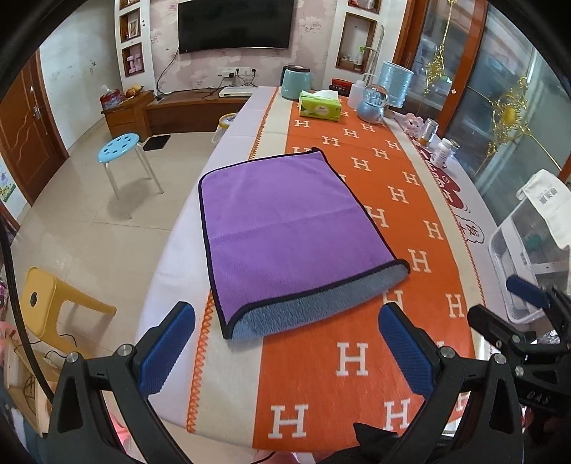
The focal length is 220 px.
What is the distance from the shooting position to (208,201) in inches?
14.85

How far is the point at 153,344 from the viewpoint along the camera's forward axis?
0.229 feet

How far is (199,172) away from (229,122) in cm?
45.5

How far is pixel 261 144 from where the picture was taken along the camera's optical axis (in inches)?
19.99

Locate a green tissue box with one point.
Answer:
[319,107]

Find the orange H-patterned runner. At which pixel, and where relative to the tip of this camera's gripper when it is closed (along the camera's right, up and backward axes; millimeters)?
(357,357), offset (98, -119, -121)

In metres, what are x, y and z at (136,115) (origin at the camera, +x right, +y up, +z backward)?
(-1.481, 1.264, -1.553)

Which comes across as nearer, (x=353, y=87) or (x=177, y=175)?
(x=353, y=87)

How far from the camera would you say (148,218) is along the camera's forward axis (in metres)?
1.292

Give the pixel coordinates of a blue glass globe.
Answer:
(371,104)

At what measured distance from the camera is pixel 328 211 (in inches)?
15.32

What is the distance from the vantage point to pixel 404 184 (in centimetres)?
48.1

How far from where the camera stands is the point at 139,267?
1.095 m

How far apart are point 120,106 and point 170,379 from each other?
8.075 feet

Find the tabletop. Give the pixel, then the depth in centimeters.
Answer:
(232, 375), 22.7 centimeters

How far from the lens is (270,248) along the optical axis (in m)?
0.333

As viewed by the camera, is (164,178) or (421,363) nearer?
(421,363)

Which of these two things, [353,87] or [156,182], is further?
[156,182]

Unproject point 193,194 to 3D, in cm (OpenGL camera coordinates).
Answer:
(-17.4, 9.2, -39.0)

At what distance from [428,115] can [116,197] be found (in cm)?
222.6

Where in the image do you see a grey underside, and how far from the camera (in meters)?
(314, 309), 0.271 meters

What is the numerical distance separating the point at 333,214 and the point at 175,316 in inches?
13.24

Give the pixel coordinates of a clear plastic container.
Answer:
(525, 246)
